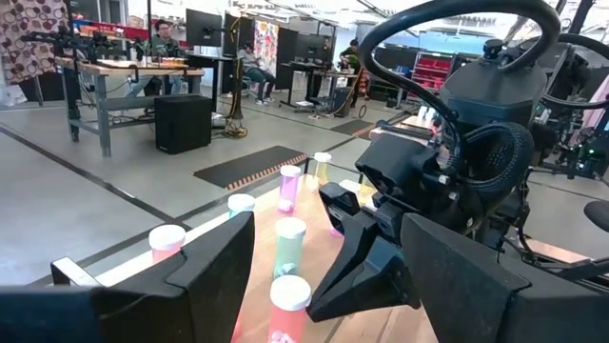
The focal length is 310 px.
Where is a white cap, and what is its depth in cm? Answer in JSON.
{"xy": [290, 287], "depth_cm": 20.3}
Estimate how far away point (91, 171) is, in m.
2.614
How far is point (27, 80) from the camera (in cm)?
378.3
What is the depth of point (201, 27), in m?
3.865
